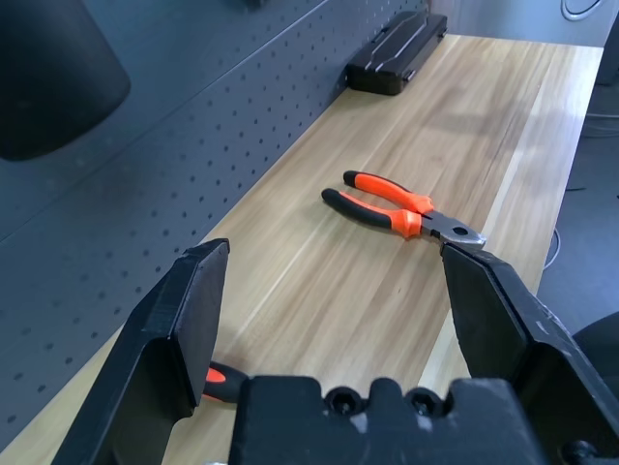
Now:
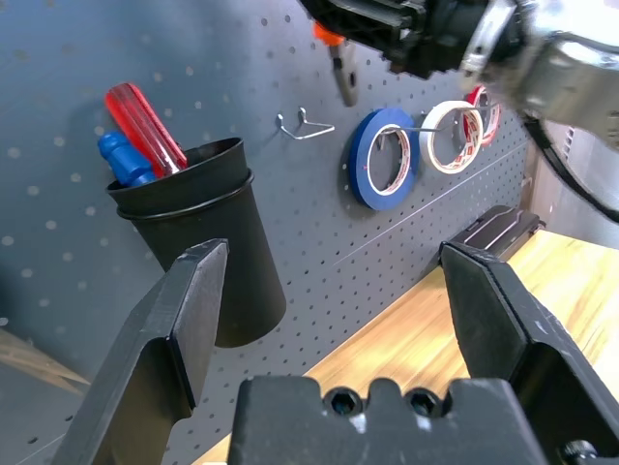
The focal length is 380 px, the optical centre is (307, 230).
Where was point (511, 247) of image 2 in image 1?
[421, 53]
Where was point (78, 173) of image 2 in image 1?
out of view
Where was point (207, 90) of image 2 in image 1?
out of view
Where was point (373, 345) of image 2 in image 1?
[288, 180]
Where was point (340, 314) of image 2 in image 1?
[243, 150]
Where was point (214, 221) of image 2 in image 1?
out of view
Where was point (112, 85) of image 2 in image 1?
out of view
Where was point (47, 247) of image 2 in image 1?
out of view
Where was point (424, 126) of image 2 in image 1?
out of view
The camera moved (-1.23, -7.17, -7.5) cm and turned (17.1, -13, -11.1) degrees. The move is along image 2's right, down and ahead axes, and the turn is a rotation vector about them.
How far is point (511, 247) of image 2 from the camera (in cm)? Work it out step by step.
Same point in image 1: (421, 53)
Lens distortion: small
Without the rotation = (421, 53) rotated by (-17.1, 13, 11.1) degrees = (532, 199)
Disparity in y = 199 - 247 = -48 px
Pixels from centre = 199 - 230 = -31 px
Depth = (focal length × move down - pixels from centre × move ahead) / disparity = (380 × (-7.17) - (-31) × (-7.5)) / (-48) = (-2724.6 - 232.5) / (-48) = -2957.1 / (-48) = 61.6 cm
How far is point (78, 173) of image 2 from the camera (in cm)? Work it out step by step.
Same point in image 1: out of view, so can't triangulate
Depth by eye ≈ 24.8 cm
